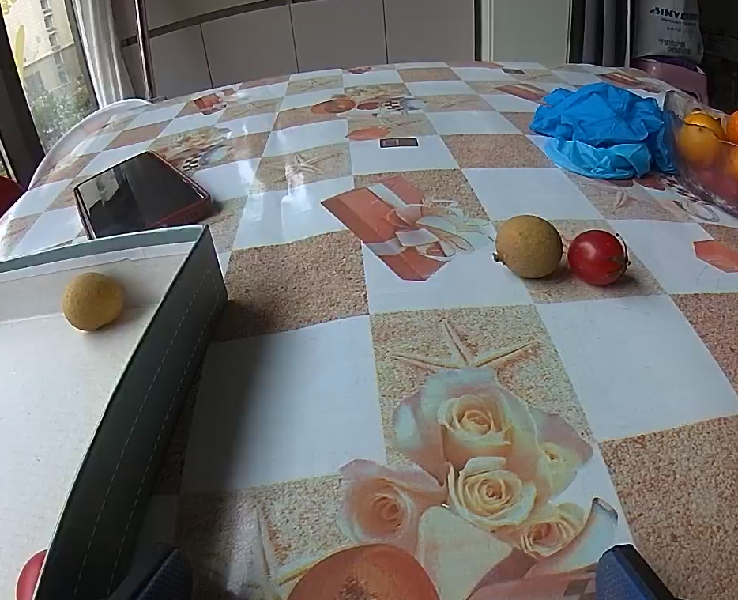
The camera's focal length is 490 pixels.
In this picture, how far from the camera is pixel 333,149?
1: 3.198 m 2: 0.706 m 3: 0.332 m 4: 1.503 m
3
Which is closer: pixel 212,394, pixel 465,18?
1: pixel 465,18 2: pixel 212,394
2
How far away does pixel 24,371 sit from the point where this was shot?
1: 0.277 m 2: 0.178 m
2
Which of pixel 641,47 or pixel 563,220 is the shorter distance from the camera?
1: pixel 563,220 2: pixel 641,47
1
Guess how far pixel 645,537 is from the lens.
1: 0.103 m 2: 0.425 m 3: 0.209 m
1
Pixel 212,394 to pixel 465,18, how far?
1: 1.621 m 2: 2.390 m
1
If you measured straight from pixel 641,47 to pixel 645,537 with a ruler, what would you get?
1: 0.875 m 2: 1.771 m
2
